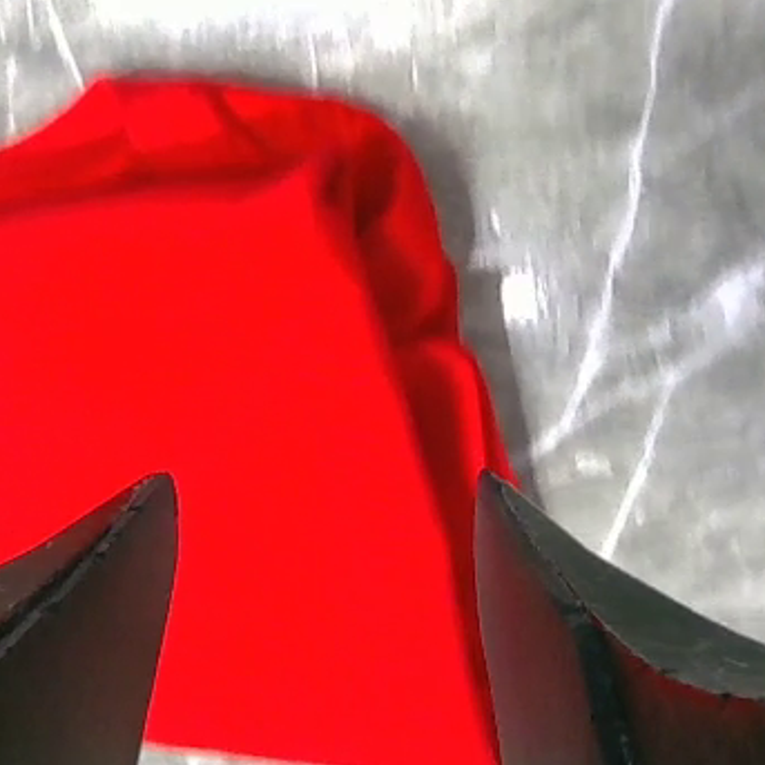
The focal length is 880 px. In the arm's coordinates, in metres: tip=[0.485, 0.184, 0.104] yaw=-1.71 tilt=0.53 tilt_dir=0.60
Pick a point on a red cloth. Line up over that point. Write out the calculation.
Red cloth: at (192, 284)
Spot straight below the gripper: (434, 344)
Offset right in the picture ≈ -0.053 m
Offset up in the picture ≈ 0.013 m
Picture right, in the arm's axes = (cos(yaw), sin(yaw)) = (cos(-1.71), sin(-1.71)) = (-0.139, -0.990)
Picture up, in the arm's axes = (-sin(yaw), cos(yaw)) = (0.990, -0.139)
Move = offset right * picture right + offset up * picture up = -0.053 * (-0.139, -0.990) + 0.013 * (0.990, -0.139) = (0.020, 0.051) m
Goal = tip + move = (0.485, 0.184) + (0.020, 0.051) = (0.505, 0.235) m
Distance to move = sqrt(0.020^2 + 0.051^2) = 0.055 m
Lined up before the move (within 0.02 m)? 0.055 >= 0.02, so no
